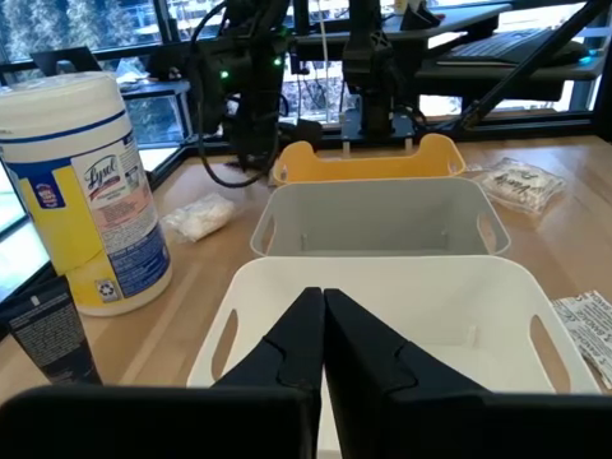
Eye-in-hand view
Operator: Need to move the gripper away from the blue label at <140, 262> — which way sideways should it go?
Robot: right
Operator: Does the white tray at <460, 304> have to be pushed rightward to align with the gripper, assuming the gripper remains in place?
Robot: no
